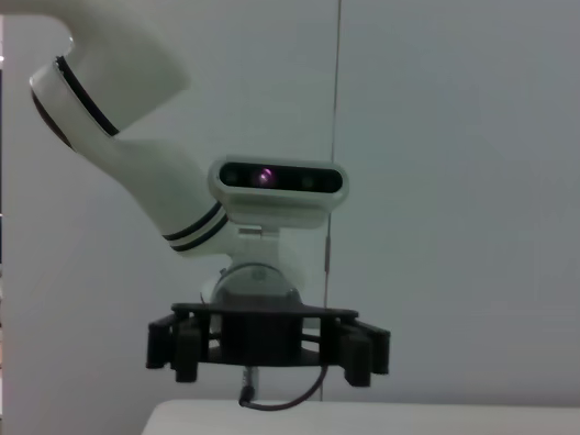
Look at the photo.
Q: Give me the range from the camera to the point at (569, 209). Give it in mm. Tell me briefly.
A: The point at (569, 209) is at a depth of 793 mm.
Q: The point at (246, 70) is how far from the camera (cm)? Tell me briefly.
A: Looking through the camera, the point at (246, 70) is about 75.9 cm away.
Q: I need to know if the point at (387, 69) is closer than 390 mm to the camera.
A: no
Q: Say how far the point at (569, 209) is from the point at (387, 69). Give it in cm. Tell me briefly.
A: The distance separating the point at (569, 209) and the point at (387, 69) is roughly 27.5 cm.
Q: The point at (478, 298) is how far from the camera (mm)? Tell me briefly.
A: The point at (478, 298) sits 801 mm from the camera.
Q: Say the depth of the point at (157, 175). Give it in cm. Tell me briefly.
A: Looking through the camera, the point at (157, 175) is about 46.6 cm away.
